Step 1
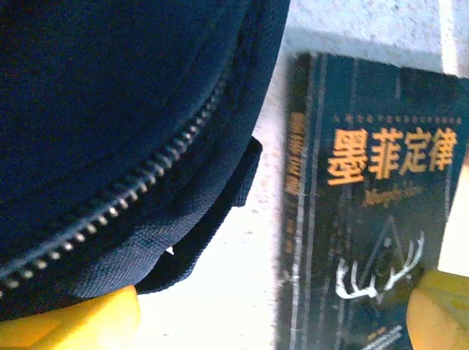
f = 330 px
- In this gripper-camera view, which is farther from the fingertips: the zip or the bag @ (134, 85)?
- the bag
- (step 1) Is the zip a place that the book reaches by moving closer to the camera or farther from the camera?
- closer
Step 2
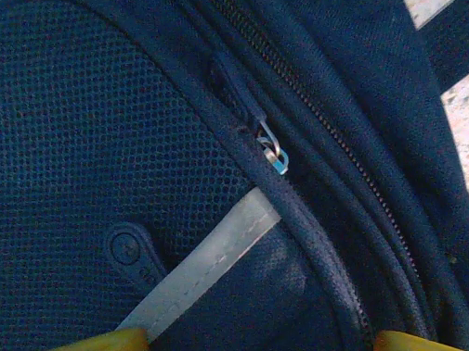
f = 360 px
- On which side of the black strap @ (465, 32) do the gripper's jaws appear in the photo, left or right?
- left
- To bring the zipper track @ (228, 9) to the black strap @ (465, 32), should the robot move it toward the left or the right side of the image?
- right
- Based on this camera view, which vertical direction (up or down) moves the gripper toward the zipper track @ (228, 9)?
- up
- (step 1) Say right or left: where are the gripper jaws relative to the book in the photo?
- left
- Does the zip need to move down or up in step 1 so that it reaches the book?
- up
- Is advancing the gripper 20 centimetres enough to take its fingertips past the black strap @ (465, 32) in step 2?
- yes
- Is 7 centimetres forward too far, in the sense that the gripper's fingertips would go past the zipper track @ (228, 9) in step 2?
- yes
